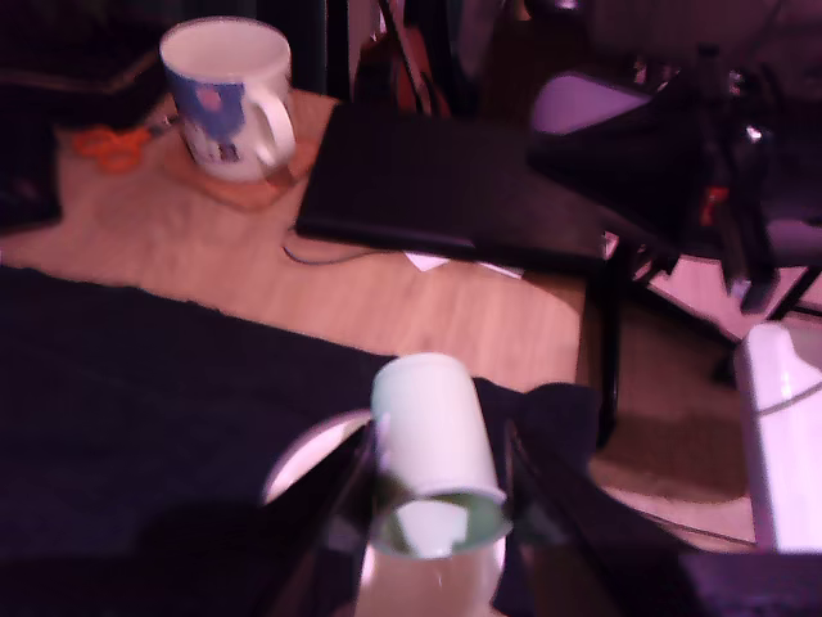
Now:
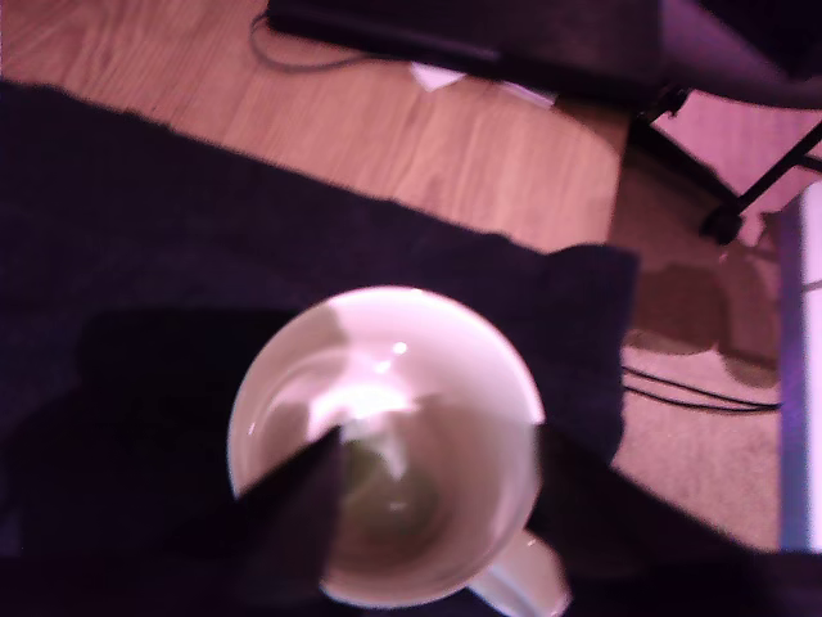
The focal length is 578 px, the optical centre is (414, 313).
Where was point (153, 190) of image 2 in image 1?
[206, 358]
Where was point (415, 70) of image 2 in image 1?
[409, 258]
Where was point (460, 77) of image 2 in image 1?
[446, 261]
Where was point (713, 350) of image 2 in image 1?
[745, 498]
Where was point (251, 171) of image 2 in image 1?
[281, 340]
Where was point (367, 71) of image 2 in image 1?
[372, 261]
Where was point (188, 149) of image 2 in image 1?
[233, 326]
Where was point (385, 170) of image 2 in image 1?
[388, 333]
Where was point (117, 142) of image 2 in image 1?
[181, 324]
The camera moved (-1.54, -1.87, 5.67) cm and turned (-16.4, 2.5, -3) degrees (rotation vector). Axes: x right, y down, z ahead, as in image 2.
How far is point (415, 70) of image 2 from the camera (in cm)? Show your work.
Same point in image 1: (409, 258)
Lens distortion: small
Corrected for the turn = (409, 258) rotated by (16.4, -2.5, 3) degrees = (390, 80)
Shift in x = 390 - 415 = -25 px
Pixels from centre = 390 - 414 = -24 px
Depth = (focal length × move right - pixels from centre × move ahead) / shift = (578 × (-1.54) - (-24) × 5.67) / (-25) = (-890.12 - (-136.08)) / (-25) = -754.04 / (-25) = 30.2 cm
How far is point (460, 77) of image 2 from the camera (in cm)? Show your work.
Same point in image 1: (446, 261)
Lens distortion: small
Corrected for the turn = (446, 261) rotated by (16.4, -2.5, 3) degrees = (429, 86)
Shift in x = 429 - 460 = -31 px
Pixels from centre = 429 - 414 = 15 px
Depth = (focal length × move right - pixels from centre × move ahead) / shift = (578 × (-1.54) - 15 × 5.67) / (-31) = (-890.12 - 85.05) / (-31) = -975.17 / (-31) = 31.5 cm
